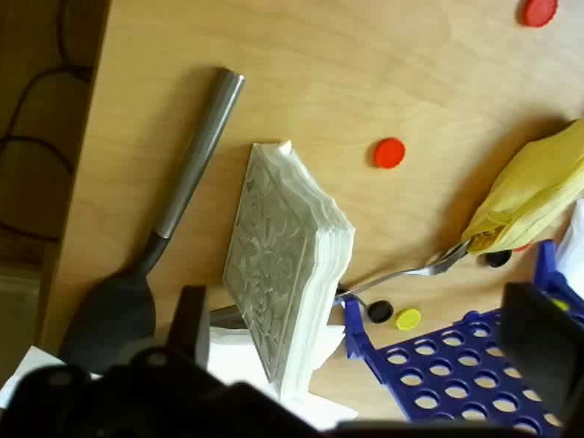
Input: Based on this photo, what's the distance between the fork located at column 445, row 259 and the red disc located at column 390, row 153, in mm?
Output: 167 millimetres.
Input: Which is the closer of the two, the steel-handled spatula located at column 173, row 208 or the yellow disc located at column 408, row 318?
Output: The steel-handled spatula.
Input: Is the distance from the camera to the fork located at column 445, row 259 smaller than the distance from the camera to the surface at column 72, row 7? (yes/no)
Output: Yes.
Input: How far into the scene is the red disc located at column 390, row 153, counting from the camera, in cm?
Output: 55.3 centimetres.
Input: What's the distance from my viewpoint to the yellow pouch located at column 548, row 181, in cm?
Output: 58.9 centimetres.
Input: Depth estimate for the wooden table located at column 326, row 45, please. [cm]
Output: 47.8 centimetres.
